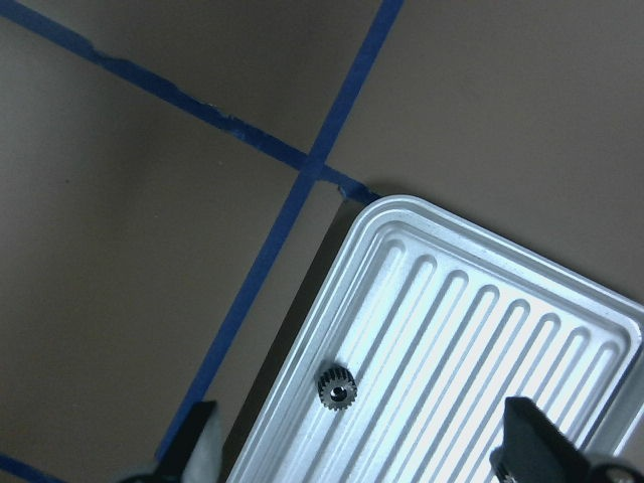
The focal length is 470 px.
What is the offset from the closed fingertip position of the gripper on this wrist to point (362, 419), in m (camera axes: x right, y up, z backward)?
(0.009, -0.038, -0.093)

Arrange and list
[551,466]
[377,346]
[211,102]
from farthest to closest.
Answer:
[377,346]
[211,102]
[551,466]

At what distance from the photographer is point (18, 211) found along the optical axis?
0.763ft

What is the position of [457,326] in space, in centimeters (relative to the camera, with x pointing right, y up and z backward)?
(6.9, -4.4, -24.4)

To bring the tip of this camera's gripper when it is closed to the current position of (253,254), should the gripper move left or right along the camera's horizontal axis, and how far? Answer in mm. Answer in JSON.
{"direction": "left", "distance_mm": 47}

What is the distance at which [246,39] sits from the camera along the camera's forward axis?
0.713 ft

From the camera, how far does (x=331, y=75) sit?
220mm

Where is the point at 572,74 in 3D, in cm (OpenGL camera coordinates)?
(11.7, 7.9, -22.1)

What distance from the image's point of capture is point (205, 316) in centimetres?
24.0

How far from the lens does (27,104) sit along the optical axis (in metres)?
0.223

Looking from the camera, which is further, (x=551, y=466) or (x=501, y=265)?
(x=501, y=265)

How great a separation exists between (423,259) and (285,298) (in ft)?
0.236

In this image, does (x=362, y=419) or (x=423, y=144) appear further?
(x=362, y=419)

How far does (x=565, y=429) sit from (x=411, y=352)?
96 mm

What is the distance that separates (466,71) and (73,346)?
0.239 metres

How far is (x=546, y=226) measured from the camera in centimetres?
23.2

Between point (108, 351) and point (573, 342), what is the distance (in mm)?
243

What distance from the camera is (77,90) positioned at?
0.221 meters

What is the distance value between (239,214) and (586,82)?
0.178 metres

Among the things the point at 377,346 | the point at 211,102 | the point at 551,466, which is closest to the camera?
the point at 551,466

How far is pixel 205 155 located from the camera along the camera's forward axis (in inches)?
8.90

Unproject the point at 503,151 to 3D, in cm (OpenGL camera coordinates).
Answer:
(8.6, 4.3, -22.6)

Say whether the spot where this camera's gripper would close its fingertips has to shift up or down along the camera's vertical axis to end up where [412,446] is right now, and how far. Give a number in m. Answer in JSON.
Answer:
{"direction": "down", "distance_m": 0.055}

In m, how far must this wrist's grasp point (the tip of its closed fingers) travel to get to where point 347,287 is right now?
0.081

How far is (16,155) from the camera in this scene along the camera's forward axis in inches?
8.96

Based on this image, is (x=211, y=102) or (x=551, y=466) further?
(x=211, y=102)

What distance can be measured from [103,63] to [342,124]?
11.6cm
